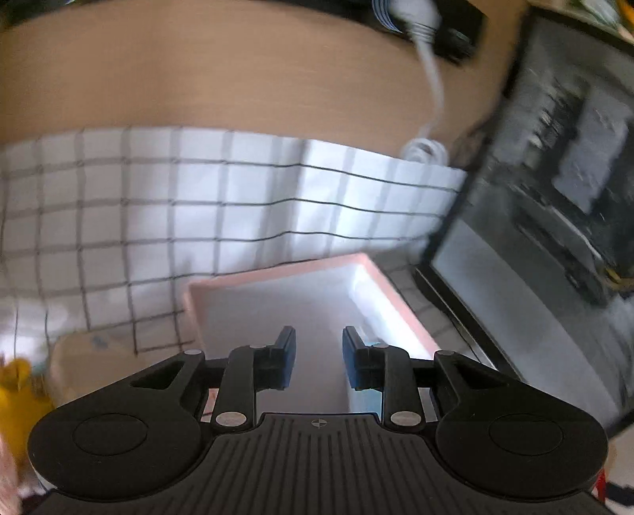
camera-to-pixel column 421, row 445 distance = 5 centimetres
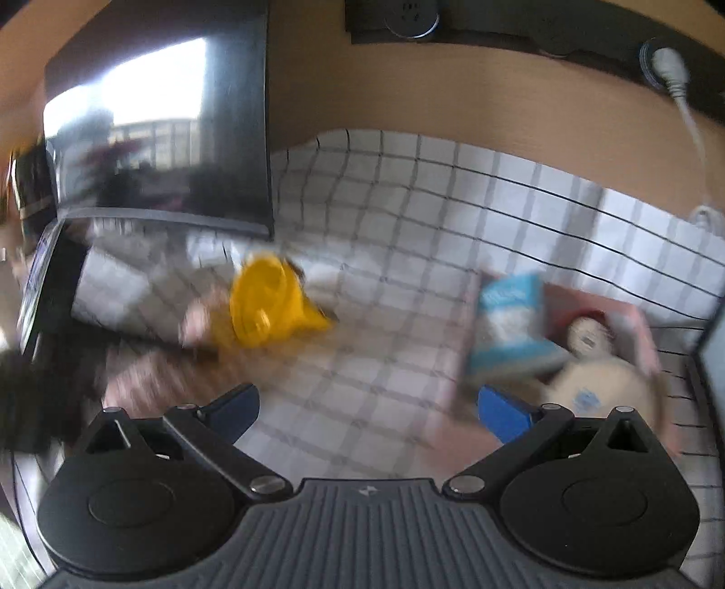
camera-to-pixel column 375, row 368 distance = 29 centimetres
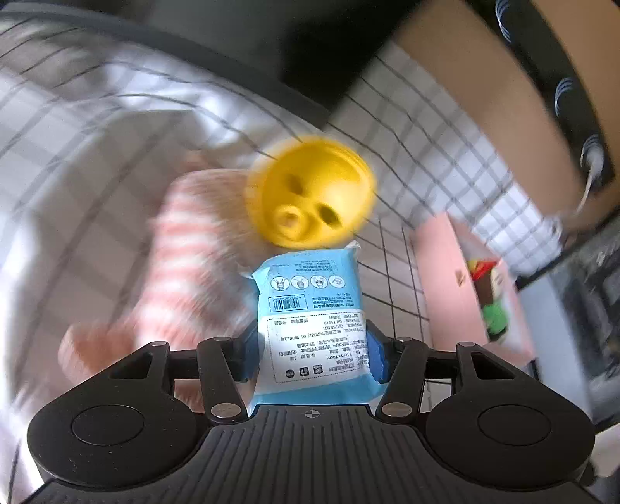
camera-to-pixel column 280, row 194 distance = 23 centimetres
